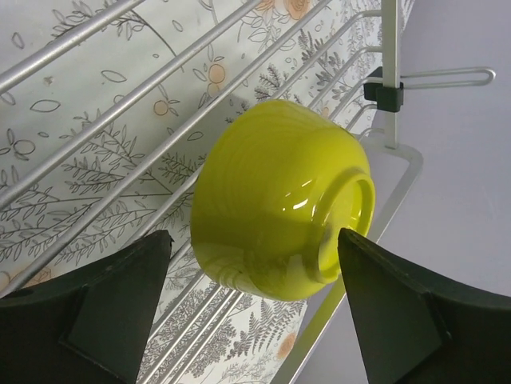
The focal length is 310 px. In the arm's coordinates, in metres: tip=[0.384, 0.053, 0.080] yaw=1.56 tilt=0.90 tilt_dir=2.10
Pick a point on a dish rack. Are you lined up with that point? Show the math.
Dish rack: at (386, 87)
Where the gripper would land if lowered straight down: (252, 235)
Error right in the picture ~ 0.140 m
Error up in the picture ~ 0.054 m
Picture right, in the arm's axes = (cos(yaw), sin(yaw)) = (cos(1.56), sin(1.56)) = (0.011, 1.000)
Picture up, in the arm's axes = (-sin(yaw), cos(yaw)) = (-1.000, 0.011)
Move = error right * picture right + error up * picture up = 0.140 * (0.011, 1.000) + 0.054 * (-1.000, 0.011) = (-0.052, 0.141) m
New position = tip + move = (0.384, 0.053) + (-0.052, 0.141) = (0.332, 0.194) m
Length of the move = sqrt((-0.052)**2 + 0.141**2) = 0.150 m
Lined up (within 0.02 m)? 0.150 >= 0.02, so no
